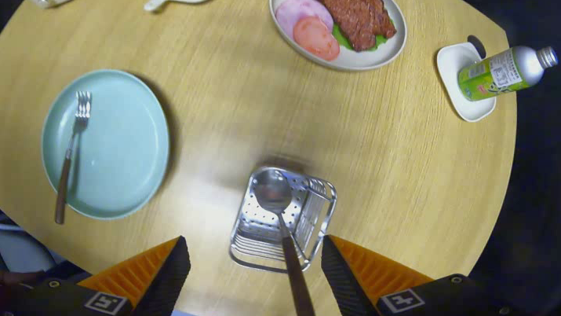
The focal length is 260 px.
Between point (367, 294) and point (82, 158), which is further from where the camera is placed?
point (82, 158)

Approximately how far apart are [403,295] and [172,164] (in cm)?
28.0

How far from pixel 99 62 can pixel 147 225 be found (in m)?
0.267

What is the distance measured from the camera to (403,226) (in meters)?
0.320

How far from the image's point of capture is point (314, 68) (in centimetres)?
30.8

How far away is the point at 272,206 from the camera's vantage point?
0.899 feet

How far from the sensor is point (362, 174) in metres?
0.313

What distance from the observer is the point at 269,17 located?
0.992 ft

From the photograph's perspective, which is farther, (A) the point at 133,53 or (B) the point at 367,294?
(A) the point at 133,53

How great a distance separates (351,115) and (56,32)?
0.503 meters

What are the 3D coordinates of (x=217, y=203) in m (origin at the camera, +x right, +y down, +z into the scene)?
(-0.073, 0.063, 0.294)

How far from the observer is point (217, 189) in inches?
11.58

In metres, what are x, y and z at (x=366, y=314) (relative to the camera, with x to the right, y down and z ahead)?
(0.034, 0.068, 0.075)

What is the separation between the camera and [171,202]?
287 mm

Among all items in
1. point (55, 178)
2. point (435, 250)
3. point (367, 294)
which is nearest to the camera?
point (367, 294)

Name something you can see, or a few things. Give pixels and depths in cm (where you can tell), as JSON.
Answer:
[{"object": "wooden counter", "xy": [234, 82], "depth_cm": 29.8}, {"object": "fork", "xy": [63, 196], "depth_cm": 22.9}, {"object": "wire cutlery holder", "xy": [255, 238]}, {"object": "pale blue plate", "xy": [124, 145], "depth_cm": 27.4}]

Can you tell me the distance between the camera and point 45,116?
10.22 inches

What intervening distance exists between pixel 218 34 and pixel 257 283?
1.243 feet
